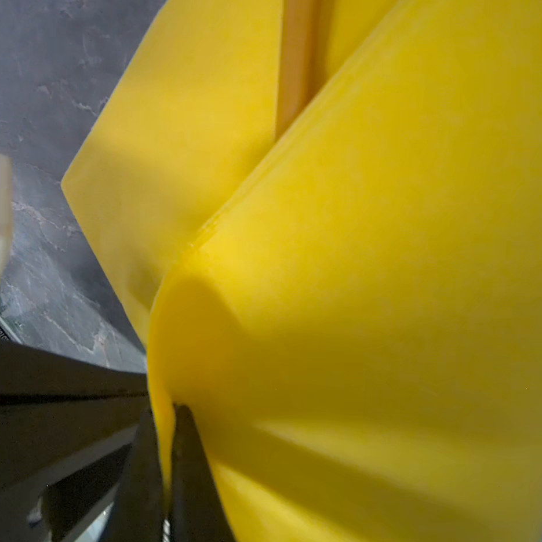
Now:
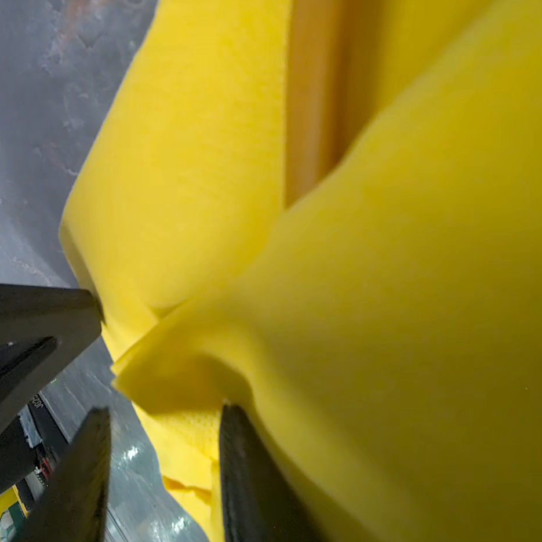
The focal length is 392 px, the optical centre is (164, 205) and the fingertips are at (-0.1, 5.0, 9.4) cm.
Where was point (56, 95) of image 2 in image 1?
[74, 36]
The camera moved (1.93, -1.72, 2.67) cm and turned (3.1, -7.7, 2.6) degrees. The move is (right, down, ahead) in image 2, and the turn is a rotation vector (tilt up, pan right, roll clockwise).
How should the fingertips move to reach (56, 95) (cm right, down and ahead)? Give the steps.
In image 1: (74, 36)
Lens distortion: small
Corrected for the turn = (74, 36) rotated by (-3.1, 7.7, -2.6) degrees = (123, 67)
Disparity in x = 123 − 56 = 67 px
Pixels from centre = 123 − 164 = -41 px
Depth = (focal length × move right − pixels from centre × move ahead) ÷ disparity = (392 × 1.93 − (-41) × 2.67) ÷ 67 = (756.56 − (-109.47)) ÷ 67 = 866.03 ÷ 67 = 12.9 cm
Right of the camera ≈ -3.6 cm
Down from the camera ≈ -3.4 cm
From the fingertips = (right, down, depth) − fingertips = (-3.6, -3.4, 12.9) − (-0.1, 5.0, 9.4) = (-3.5, -8.4, 3.5) cm
Would the fingertips close on that exact spot? no
